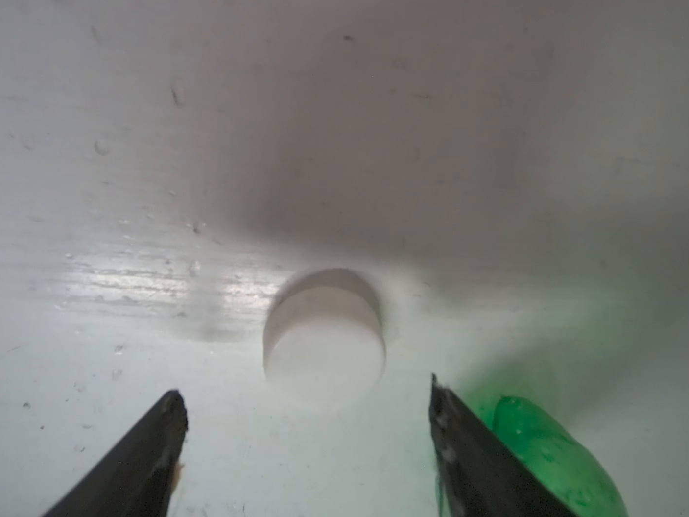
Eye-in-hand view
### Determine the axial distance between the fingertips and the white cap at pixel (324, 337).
approx. 1.6 cm

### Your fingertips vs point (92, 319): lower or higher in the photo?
lower

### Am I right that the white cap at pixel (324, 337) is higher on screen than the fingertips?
yes

